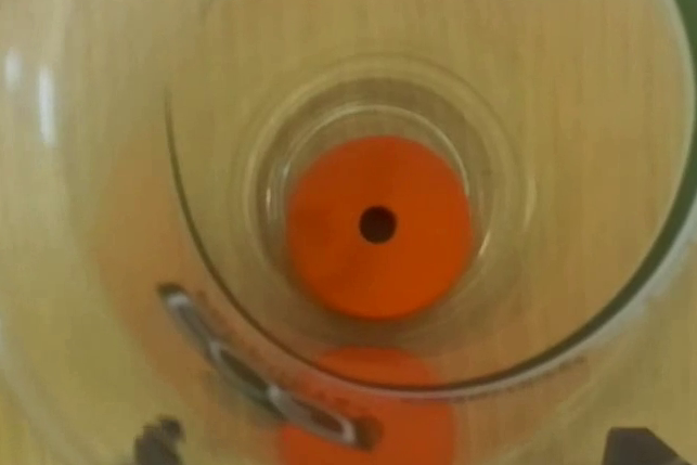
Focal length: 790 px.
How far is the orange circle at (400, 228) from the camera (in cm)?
15.3
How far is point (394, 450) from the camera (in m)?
0.170
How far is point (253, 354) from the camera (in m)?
0.173
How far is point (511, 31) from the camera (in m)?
0.162
